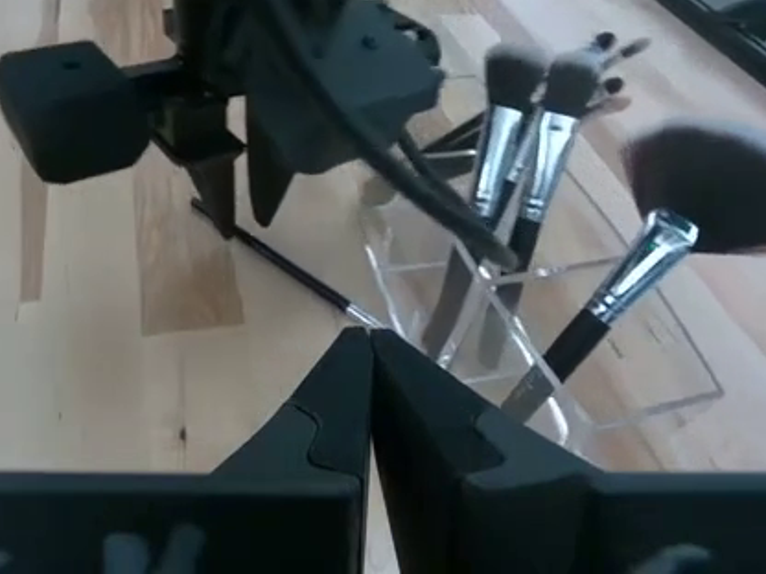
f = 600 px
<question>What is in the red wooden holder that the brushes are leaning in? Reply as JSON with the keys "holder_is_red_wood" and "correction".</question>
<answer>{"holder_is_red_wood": false, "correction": "The holder is clear and see-through, not red wood, and it has makeup brushes in it."}</answer>
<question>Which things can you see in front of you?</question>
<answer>I can see several makeup brushes, a clear divided holder, a thin dark brush or stick on the wood surface, a black robot arm or gripper with a cable, and my own black gripper fingers.</answer>
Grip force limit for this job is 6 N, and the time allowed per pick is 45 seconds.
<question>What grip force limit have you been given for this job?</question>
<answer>6 N</answer>
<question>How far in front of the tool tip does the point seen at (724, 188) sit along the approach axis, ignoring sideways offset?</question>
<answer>~9.2 cm.</answer>
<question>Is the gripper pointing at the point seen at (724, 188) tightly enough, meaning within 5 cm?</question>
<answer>No.</answer>
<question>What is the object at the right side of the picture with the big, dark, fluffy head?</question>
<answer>It is a large makeup brush with a silver collar and a black handle.</answer>
